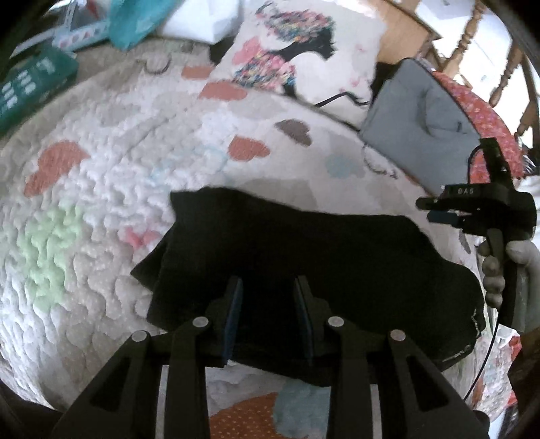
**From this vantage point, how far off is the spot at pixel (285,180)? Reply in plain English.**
About 252 mm.

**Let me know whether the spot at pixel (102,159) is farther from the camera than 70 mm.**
yes

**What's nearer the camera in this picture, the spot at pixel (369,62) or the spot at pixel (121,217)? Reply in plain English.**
Pretty sure it's the spot at pixel (121,217).

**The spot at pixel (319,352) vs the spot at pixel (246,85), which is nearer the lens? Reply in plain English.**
Should be the spot at pixel (319,352).

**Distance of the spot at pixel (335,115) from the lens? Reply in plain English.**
401 mm.

